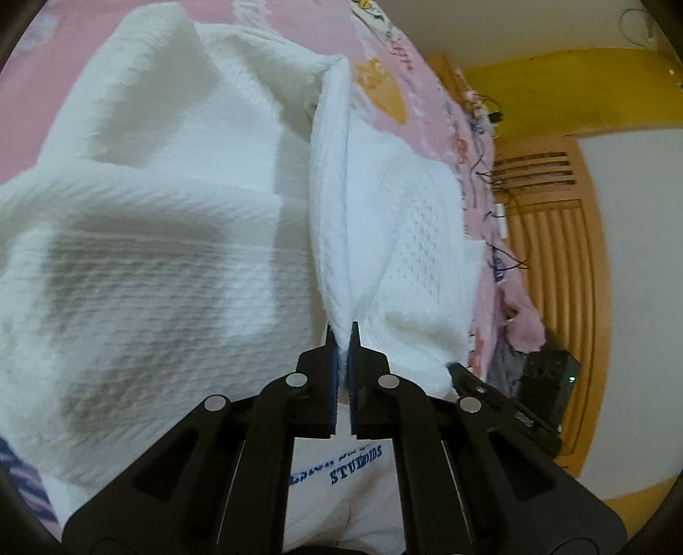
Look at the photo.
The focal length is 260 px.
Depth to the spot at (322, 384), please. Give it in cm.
8

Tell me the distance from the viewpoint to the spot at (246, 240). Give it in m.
0.13

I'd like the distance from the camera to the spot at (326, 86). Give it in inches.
5

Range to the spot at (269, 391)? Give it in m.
0.07

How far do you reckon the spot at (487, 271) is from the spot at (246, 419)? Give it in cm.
70

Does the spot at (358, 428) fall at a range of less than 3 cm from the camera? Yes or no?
No

